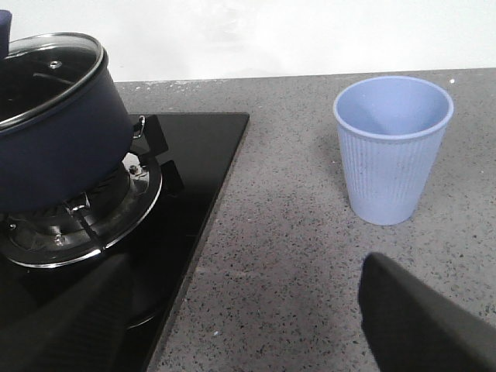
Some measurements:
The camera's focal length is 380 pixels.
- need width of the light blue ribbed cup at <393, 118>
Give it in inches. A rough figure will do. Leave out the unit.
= 3
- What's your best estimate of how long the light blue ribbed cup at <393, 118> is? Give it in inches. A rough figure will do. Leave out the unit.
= 5
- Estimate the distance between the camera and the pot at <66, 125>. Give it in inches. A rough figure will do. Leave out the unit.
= 12
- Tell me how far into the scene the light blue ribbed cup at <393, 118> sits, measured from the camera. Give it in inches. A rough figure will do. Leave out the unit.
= 12
